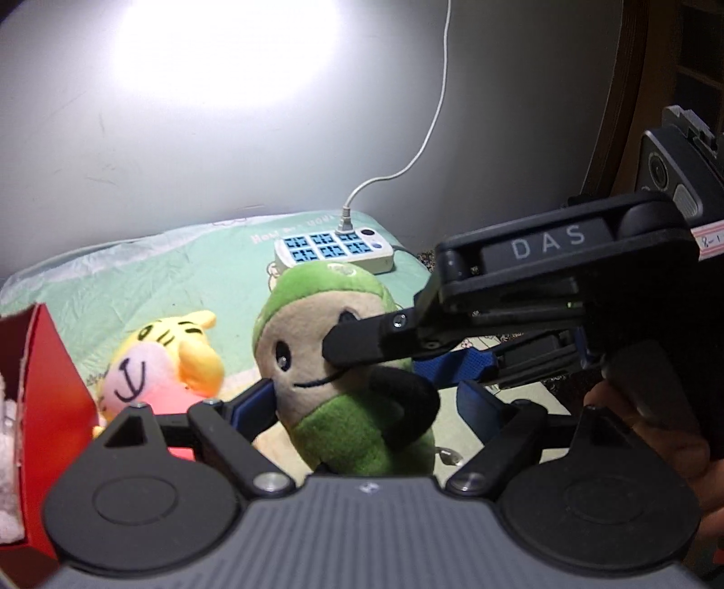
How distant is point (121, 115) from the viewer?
351 millimetres

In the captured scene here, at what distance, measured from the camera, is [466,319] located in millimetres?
88

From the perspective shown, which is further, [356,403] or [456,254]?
[356,403]

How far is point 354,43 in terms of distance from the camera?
463 millimetres

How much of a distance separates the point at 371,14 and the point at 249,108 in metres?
0.28

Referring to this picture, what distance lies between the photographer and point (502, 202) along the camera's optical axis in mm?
885

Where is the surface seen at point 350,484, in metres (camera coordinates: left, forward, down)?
(0.004, 0.060, 0.036)

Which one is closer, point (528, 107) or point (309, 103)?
point (309, 103)

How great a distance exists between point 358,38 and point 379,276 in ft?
1.40

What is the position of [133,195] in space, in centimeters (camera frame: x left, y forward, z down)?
(39.9, 43.6, -17.8)

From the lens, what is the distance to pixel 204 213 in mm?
525

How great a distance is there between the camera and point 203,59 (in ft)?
1.22

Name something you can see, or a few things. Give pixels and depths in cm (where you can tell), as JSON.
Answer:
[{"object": "green plush toy", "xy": [344, 431], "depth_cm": 12.0}, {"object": "white power strip", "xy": [333, 249], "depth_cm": 46.7}, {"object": "red box", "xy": [50, 408]}]

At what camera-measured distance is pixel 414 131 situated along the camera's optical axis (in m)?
0.63

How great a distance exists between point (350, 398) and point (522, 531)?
8.7 cm

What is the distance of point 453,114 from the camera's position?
64.6 cm

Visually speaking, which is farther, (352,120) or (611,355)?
(352,120)

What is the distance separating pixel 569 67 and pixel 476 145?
46.1cm
